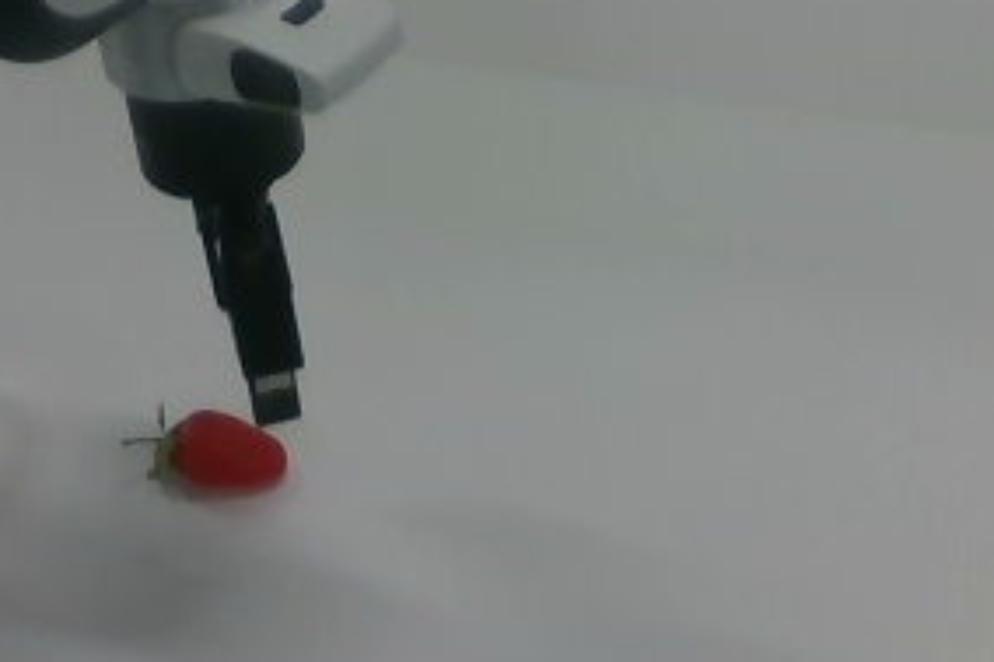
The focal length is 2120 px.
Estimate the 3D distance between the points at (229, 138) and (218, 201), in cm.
3.1
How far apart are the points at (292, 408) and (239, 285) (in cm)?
8.1
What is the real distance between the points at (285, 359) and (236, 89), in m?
0.127
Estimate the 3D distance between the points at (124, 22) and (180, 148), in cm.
6.5
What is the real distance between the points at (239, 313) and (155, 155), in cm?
7.7
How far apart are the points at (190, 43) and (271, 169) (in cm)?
8.1
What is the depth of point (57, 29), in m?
0.791
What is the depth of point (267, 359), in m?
0.915
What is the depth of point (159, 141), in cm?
90.6
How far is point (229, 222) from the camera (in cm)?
91.8
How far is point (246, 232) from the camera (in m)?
0.919
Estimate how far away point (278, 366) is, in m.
0.915
